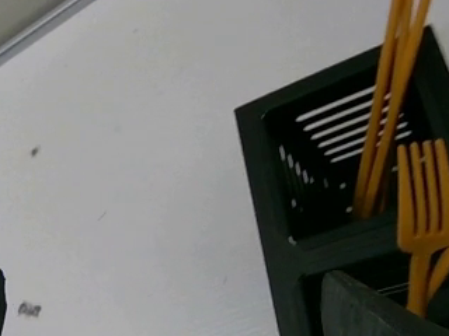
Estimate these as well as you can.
- Against the fork @ x=427, y=192, is the black container @ x=302, y=130 positioned right or left in this shot?
= left
- which way does the fork @ x=427, y=192 move in the image to get to the black container @ x=302, y=130, up or down?
= up
